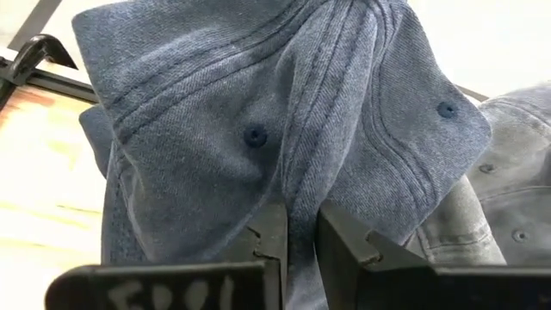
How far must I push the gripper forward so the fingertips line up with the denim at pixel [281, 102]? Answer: About 1.3 cm
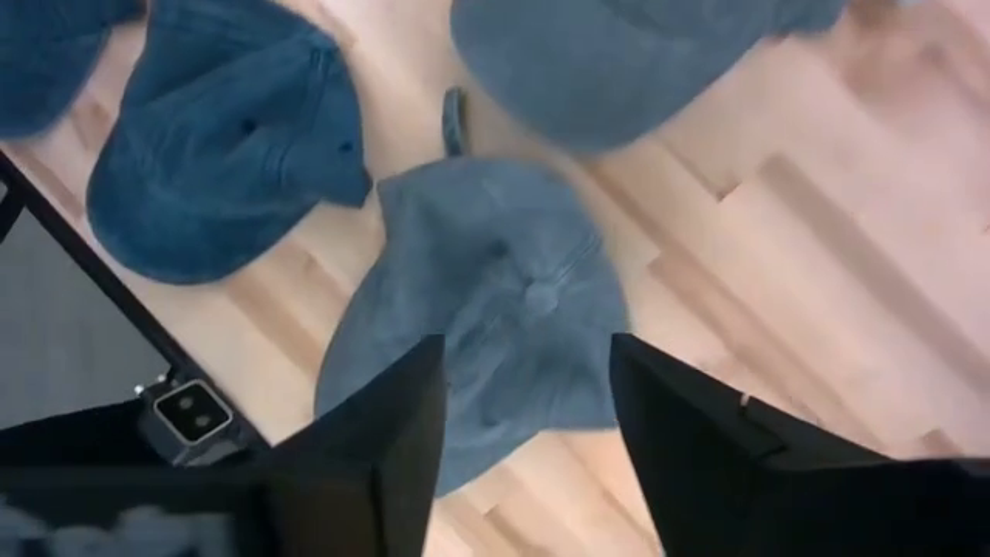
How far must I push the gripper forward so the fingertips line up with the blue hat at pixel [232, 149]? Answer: About 22.0 cm
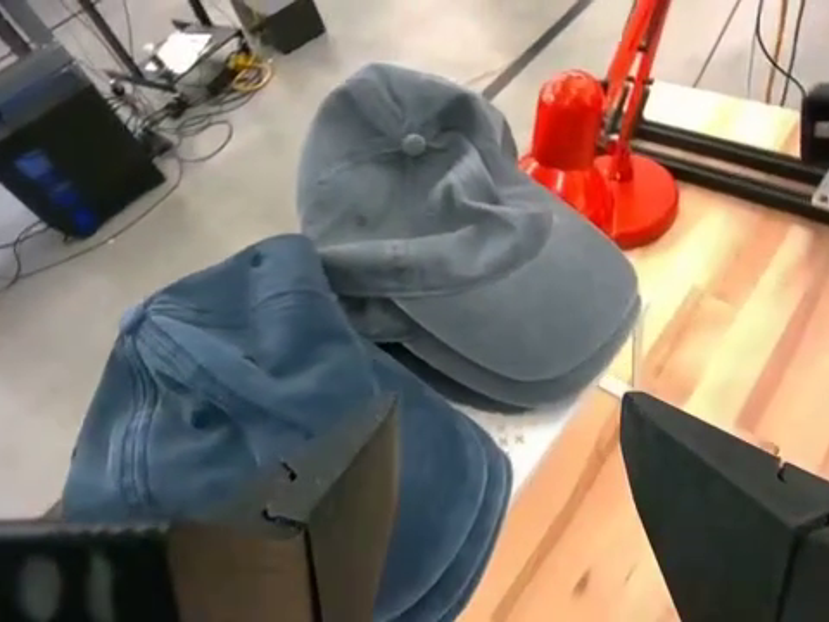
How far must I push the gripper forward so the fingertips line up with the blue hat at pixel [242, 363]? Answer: About 16.3 cm
